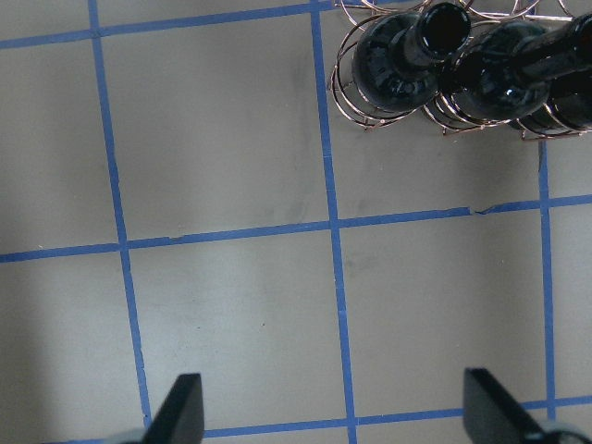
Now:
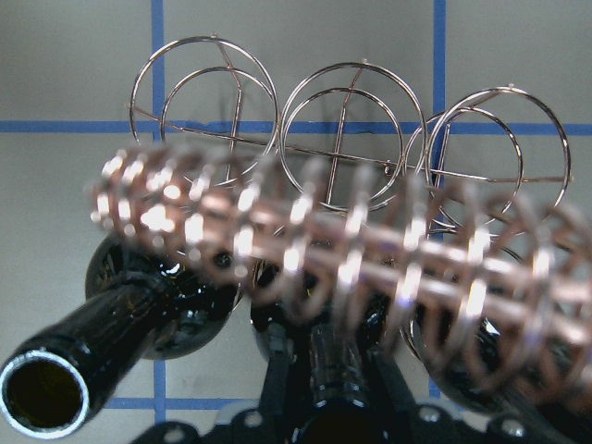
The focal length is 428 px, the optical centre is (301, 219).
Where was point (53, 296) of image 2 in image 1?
[246, 149]
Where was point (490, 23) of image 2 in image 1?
out of view
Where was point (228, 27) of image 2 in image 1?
out of view
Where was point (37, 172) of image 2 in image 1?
[225, 53]
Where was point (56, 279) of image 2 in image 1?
[247, 136]
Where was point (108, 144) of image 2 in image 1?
[278, 25]
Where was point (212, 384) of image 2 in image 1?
[373, 204]
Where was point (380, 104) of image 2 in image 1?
out of view
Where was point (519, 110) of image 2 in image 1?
out of view
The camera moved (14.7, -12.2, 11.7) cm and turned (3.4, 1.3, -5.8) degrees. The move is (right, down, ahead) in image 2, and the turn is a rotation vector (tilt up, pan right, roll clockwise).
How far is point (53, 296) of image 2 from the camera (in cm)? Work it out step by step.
In image 1: (246, 149)
Lens distortion: small
Corrected for the turn = (246, 149) rotated by (-3.4, -1.3, 5.8) degrees = (243, 169)
Shift in x = 243 - 53 = 190 px
Pixels from centre = 243 - 301 = -58 px
Depth = (focal length × move right - pixels from centre × move ahead) / shift = (428 × 14.7 - (-58) × 11.7) / 190 = (6291.6 - (-678.6)) / 190 = 6970.2 / 190 = 36.7 cm
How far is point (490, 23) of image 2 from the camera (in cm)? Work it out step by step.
In image 1: out of view, so can't triangulate
Estimated depth ≈ 35.5 cm
